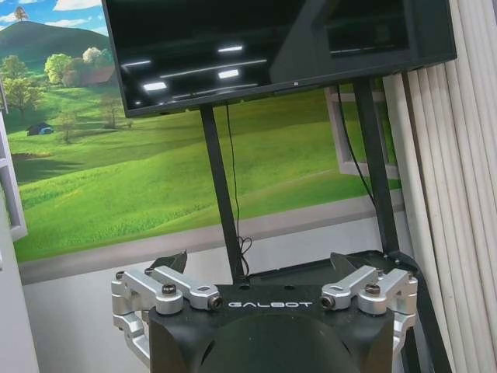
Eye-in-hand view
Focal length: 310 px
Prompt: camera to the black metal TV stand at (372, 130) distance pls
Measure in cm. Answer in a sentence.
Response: The image puts the black metal TV stand at (372, 130) at a depth of 98.8 centimetres.

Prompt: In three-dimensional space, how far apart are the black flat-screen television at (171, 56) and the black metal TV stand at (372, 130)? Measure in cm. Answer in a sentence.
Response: The segment joining the black flat-screen television at (171, 56) and the black metal TV stand at (372, 130) has a length of 66.1 centimetres.

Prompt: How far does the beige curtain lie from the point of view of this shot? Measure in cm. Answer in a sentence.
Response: The beige curtain appears at a camera distance of 96.8 centimetres.

